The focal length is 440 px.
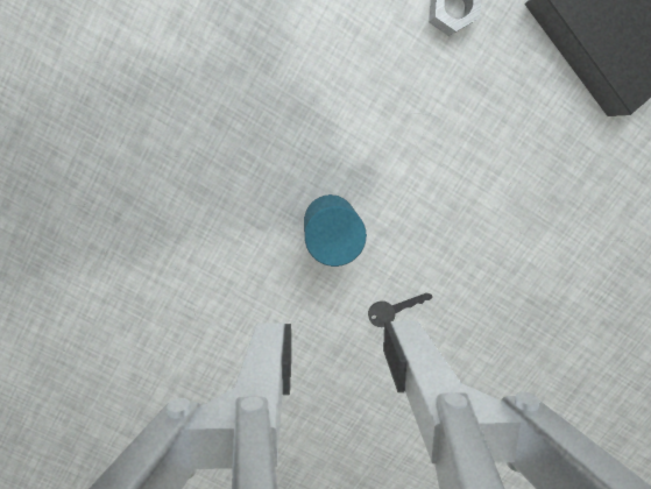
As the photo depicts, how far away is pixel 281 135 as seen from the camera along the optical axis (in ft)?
0.91

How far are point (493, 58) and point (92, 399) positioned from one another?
358mm

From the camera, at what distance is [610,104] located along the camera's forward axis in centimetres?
27.3

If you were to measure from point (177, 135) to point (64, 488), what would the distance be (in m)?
0.28

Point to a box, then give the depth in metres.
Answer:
[616,29], 0.253 metres

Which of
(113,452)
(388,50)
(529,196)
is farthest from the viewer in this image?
(113,452)

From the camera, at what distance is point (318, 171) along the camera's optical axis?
285 mm

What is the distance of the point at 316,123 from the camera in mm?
277

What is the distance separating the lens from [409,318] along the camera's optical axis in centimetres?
31.3

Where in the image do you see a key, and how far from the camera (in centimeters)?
(390, 310), 30.7 centimeters

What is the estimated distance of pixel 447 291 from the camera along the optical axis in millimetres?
310

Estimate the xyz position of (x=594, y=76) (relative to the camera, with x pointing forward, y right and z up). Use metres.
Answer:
(0.265, 0.159, 0.100)

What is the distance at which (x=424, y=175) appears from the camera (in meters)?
0.29

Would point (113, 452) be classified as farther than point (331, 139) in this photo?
Yes

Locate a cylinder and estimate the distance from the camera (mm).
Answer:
(333,231), 244 mm

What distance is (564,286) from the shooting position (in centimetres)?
31.3

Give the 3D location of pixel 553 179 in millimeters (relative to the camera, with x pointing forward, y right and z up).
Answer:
(294, 150, 43)

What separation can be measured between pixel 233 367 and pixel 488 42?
0.895 feet

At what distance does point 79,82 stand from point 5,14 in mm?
54

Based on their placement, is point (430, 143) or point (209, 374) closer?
point (430, 143)
